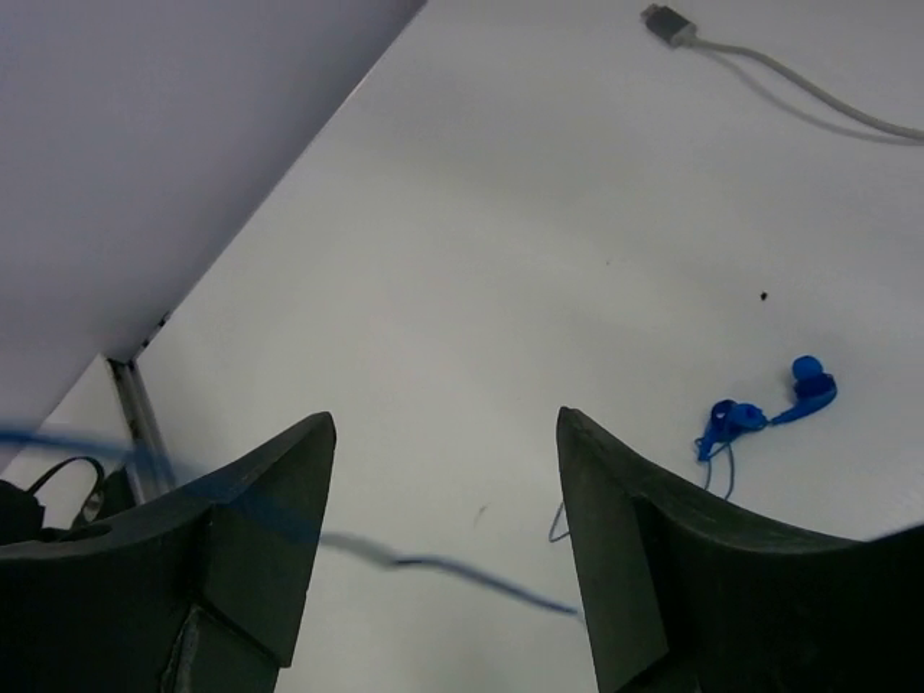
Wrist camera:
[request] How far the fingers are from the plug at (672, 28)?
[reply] 0.359 m
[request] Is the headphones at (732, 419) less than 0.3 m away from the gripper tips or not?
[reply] yes
